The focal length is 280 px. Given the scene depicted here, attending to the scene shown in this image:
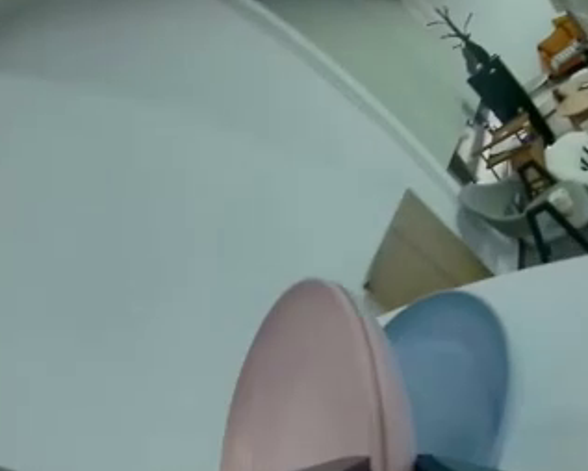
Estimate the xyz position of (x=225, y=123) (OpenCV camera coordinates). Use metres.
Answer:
(-0.224, -0.350, 0.945)

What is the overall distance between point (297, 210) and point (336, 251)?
16.7 cm

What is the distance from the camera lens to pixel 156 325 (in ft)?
1.960

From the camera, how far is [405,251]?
3.077ft

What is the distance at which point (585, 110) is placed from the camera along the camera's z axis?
1.328m

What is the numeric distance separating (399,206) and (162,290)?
2.743ft

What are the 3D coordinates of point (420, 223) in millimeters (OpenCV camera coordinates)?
(484, -65, 1050)

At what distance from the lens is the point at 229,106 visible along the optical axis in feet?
3.249

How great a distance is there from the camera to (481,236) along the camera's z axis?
1278 mm

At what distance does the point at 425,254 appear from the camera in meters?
0.974

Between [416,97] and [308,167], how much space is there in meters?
1.712

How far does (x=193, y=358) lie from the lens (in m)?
0.585

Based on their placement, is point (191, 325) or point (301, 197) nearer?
point (191, 325)

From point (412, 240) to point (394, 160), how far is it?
0.430m

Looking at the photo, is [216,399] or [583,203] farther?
[583,203]

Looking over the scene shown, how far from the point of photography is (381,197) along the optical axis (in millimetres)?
1065
